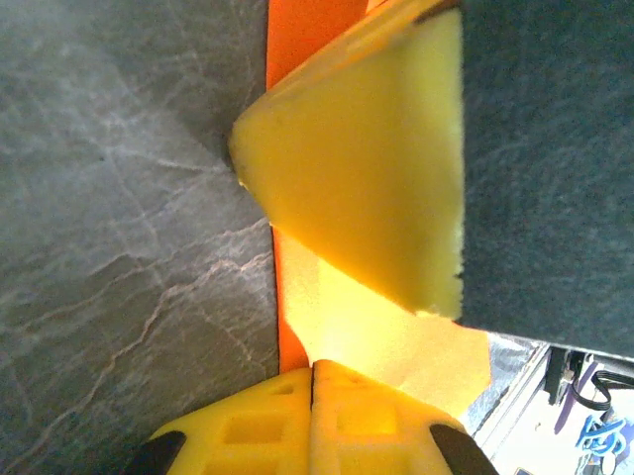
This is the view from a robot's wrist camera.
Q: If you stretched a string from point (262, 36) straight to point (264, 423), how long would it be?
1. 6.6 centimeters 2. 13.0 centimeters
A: 1
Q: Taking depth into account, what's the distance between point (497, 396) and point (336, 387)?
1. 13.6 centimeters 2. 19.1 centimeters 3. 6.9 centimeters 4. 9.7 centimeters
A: 2
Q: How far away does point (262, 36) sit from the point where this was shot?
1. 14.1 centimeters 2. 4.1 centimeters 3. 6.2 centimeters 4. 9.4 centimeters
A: 3
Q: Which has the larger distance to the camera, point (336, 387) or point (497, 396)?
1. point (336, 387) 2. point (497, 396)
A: 2
